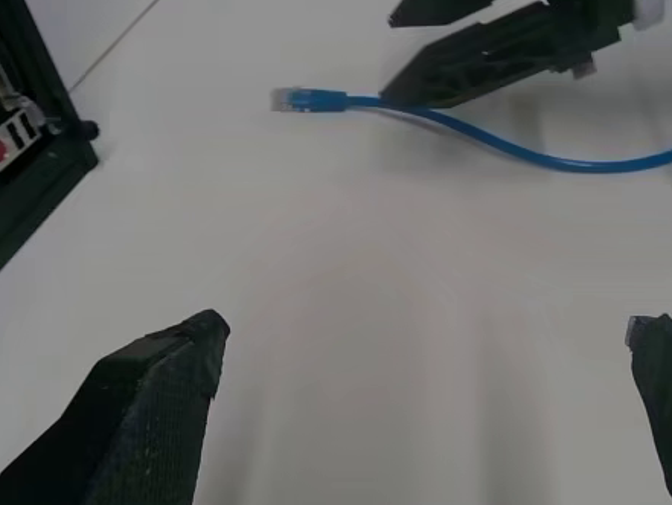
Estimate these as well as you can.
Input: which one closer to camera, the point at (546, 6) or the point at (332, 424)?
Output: The point at (332, 424)
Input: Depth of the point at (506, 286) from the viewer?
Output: 8.9 inches
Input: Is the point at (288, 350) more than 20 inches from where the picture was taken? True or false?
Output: False
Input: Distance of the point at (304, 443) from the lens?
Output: 7.5 inches
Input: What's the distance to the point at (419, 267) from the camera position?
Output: 9.4 inches
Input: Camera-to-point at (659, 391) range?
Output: 3.4 inches
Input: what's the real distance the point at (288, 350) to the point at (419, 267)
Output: 2.4 inches
